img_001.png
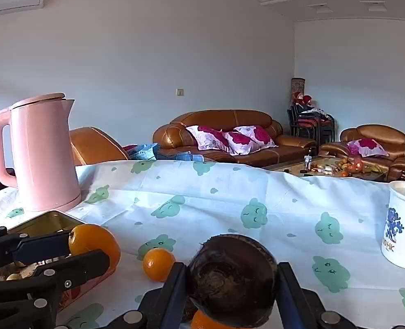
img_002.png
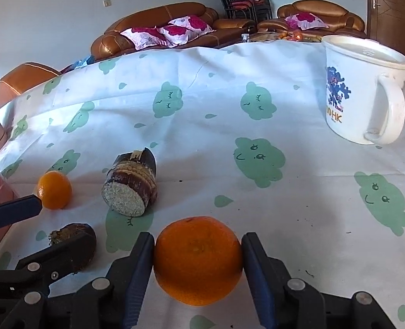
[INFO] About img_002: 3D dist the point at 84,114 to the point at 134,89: 0.09 metres
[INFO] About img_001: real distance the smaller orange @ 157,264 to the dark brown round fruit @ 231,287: 0.16 metres
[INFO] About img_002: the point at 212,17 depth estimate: 3.06 metres
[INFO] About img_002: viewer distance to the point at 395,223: 0.13 metres
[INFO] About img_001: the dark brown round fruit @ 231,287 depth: 0.09 metres
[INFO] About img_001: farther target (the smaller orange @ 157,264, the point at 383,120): The point at 383,120
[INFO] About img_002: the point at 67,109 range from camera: 0.35 metres
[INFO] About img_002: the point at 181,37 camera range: 2.33 metres
